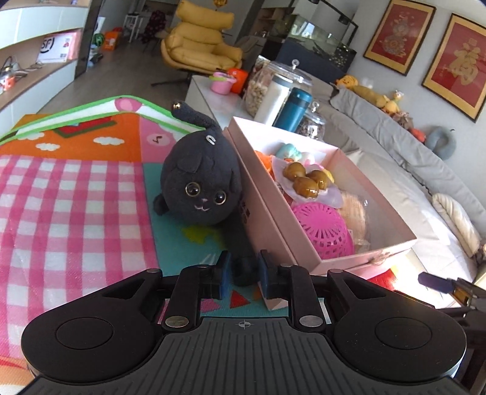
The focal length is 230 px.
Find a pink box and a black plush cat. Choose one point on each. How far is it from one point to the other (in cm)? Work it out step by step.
Pink box: pixel (390, 236), depth ~ 25.0 cm
Black plush cat: pixel (200, 177), depth ~ 16.0 cm
Difference in the image plane ~ 23.3 cm
Depth difference = 25.0 - 16.0 = 9.0 cm
Straight-line distance = sqrt(difference in the image plane**2 + depth difference**2) = sqrt(23.3**2 + 9.0**2) = 25.0 cm
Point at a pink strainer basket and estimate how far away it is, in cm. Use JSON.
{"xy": [321, 222], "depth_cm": 17.8}
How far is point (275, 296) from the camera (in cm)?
9.4
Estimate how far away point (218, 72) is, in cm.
99.5
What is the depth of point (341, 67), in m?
2.244
